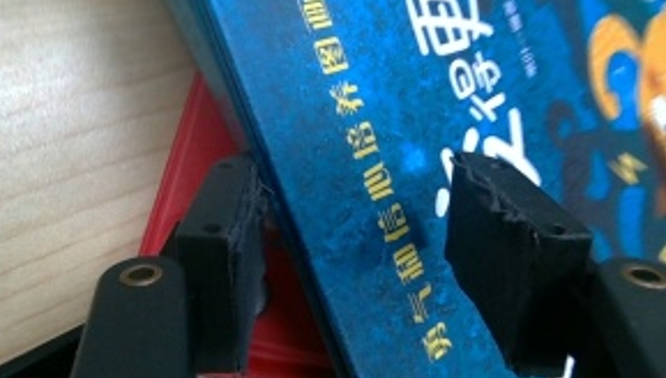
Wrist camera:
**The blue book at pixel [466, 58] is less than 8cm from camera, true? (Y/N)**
N.

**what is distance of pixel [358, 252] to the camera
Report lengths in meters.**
Approximately 0.103m.

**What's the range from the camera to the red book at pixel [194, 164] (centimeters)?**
Approximately 12.1cm.

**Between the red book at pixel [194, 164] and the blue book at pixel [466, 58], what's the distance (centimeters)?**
Approximately 7.7cm.

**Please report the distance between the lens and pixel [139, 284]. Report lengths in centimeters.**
Approximately 6.7cm.

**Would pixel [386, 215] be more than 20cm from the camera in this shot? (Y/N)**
N.

